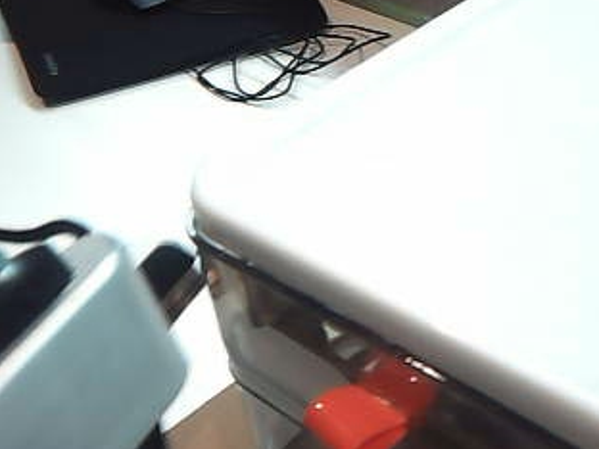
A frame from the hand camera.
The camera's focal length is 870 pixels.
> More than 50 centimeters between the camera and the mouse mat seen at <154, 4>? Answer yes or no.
Yes
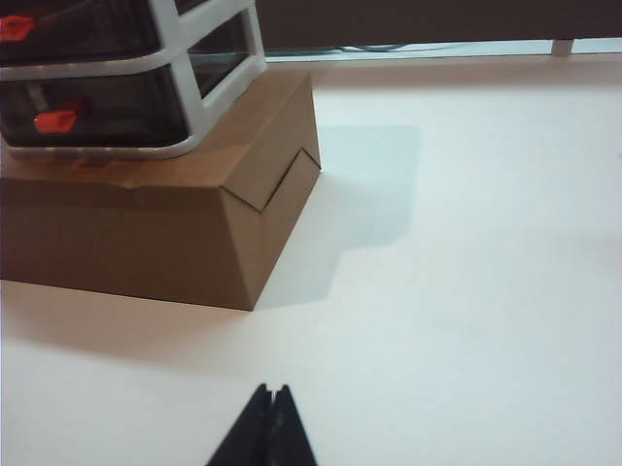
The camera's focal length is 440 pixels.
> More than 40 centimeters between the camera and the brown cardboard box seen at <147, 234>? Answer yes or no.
No
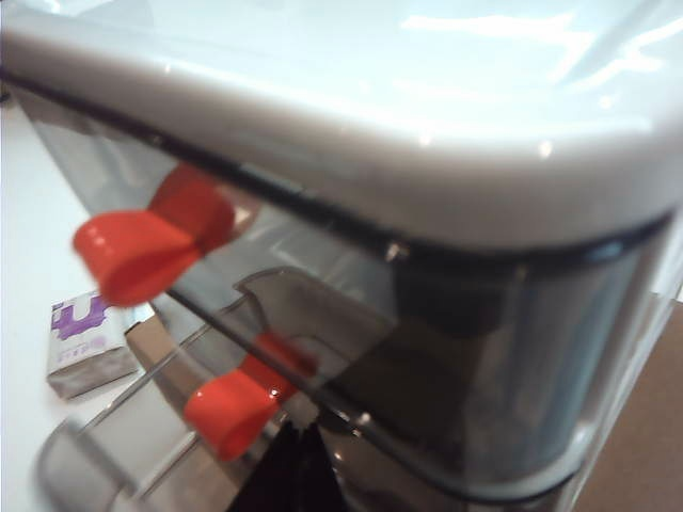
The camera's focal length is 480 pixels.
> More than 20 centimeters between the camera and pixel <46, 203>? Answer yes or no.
Yes
